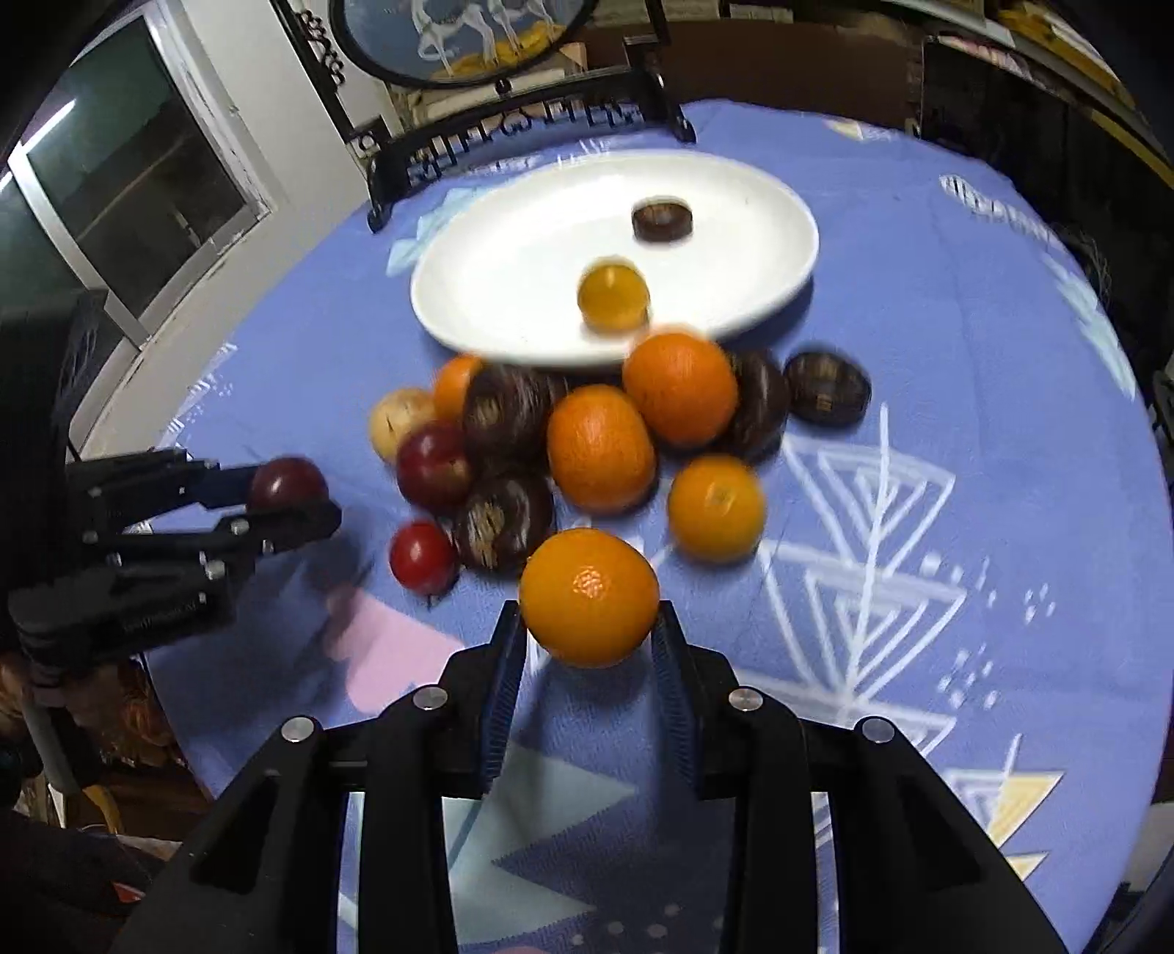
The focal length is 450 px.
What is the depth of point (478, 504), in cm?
17.5
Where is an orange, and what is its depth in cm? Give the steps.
Position in the image: (589, 596)
Edge pixels: (530, 559), (645, 638)
Span in pixels = √((645 − 530)² + (638 − 559)²) = 140 px
Actual span ≈ 3.5 cm
Distance = focal length × actual span / span in pixels = 450 × 3.5 / 140 = 11.2 cm
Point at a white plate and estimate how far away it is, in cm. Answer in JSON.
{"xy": [514, 265], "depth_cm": 27.6}
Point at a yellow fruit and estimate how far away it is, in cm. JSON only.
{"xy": [613, 296], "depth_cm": 19.6}
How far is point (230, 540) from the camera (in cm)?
11.2
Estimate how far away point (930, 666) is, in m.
0.121
